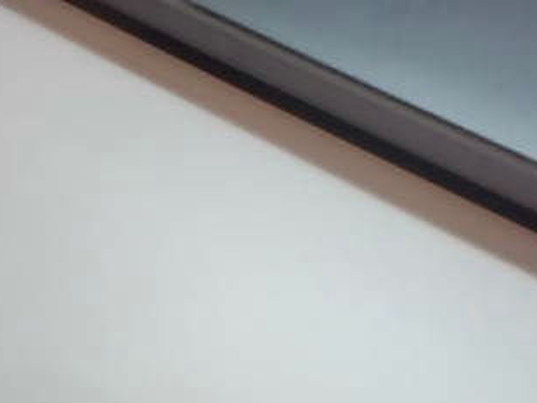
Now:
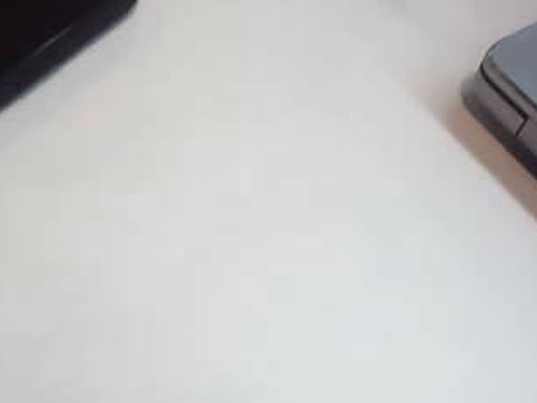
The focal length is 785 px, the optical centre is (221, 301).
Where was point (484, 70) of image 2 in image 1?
out of view
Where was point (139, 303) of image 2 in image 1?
out of view
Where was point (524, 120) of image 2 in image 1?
out of view
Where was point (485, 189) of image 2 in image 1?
out of view
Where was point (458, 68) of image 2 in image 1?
out of view
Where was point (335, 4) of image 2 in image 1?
out of view
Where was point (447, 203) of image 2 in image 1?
out of view
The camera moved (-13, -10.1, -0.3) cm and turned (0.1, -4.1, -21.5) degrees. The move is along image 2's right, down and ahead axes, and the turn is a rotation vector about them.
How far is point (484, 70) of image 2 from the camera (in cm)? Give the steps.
Match in image 1: out of view, so can't triangulate
Depth by eye ≈ 25.7 cm
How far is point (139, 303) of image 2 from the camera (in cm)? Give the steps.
Match in image 1: out of view, so can't triangulate
Depth by eye ≈ 22.0 cm
